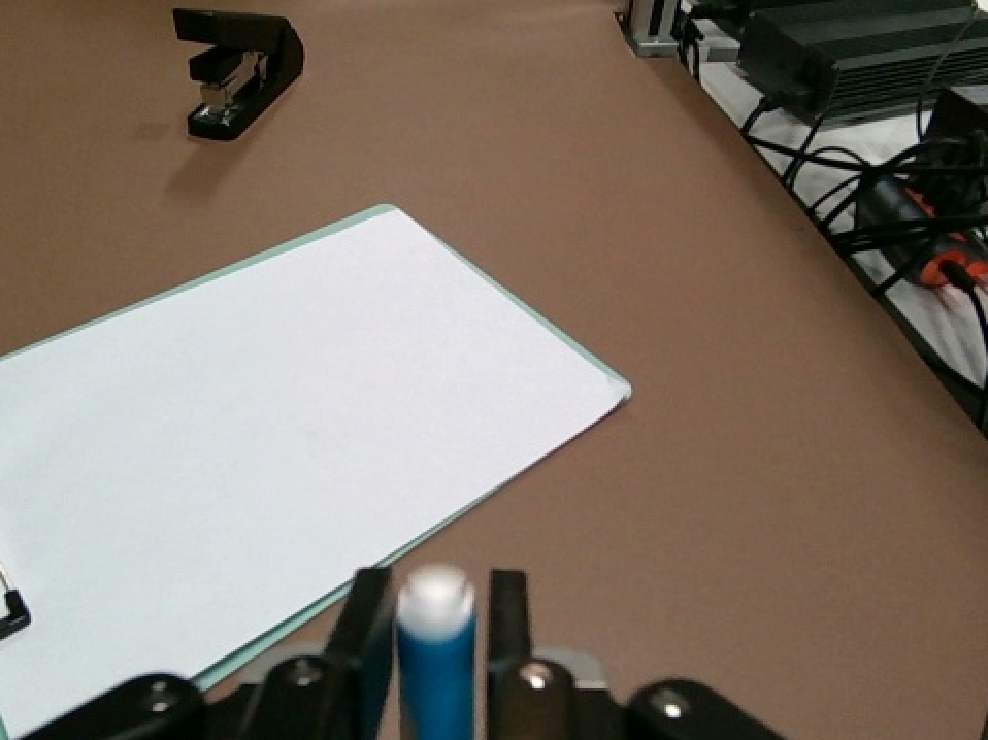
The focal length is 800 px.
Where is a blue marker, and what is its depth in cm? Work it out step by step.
Pixel: (440, 695)
Opposite edges: (401, 692), (473, 692)
Apparent span = 473 - 401 = 72 px
True span ≈ 1.4 cm
Distance = focal length × true span / apparent span = 800 × 1.4 / 72 = 15.6 cm
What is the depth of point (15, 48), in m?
0.68
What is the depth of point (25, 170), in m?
0.54
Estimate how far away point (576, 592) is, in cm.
32.8
